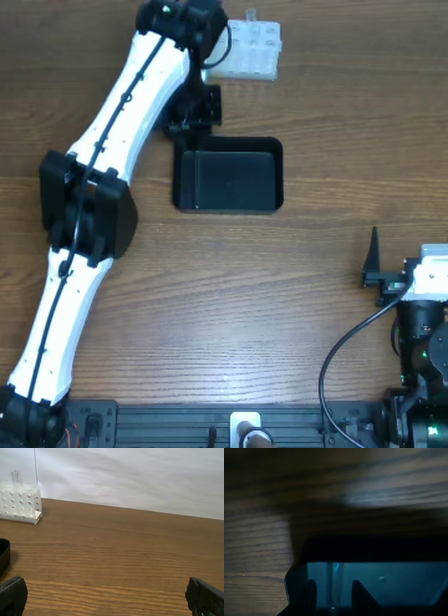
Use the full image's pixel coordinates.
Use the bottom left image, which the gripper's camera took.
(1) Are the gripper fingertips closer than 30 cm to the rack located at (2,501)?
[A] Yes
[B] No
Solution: [B]
